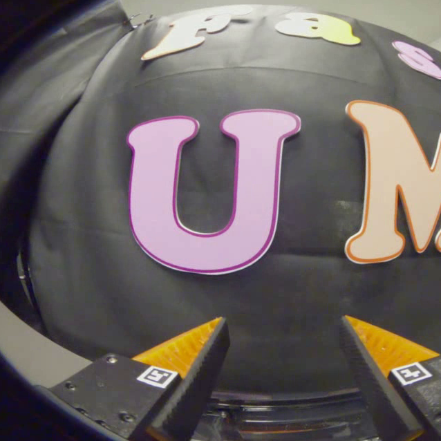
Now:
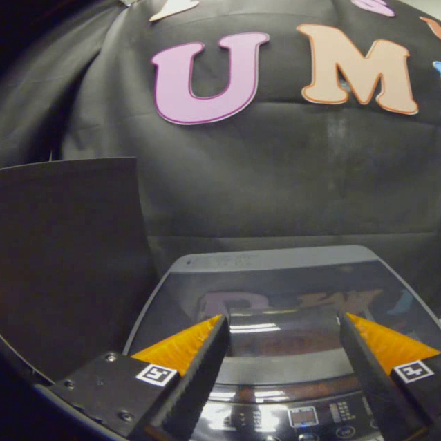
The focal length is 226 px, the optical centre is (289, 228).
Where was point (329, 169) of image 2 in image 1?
hidden
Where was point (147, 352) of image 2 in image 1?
on the gripper
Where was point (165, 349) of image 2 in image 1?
on the gripper
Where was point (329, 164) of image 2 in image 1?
hidden
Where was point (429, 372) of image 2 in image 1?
on the gripper
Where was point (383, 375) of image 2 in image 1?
on the gripper
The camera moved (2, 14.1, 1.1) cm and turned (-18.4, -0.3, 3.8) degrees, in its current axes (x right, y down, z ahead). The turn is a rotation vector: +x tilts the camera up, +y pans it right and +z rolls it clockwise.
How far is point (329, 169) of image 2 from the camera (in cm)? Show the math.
In image 1: hidden, so can't triangulate
Depth by eye ≈ 50.0 cm
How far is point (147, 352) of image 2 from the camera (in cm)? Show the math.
In image 1: it moves with the camera, so can't triangulate
Depth by eye ≈ 8.1 cm
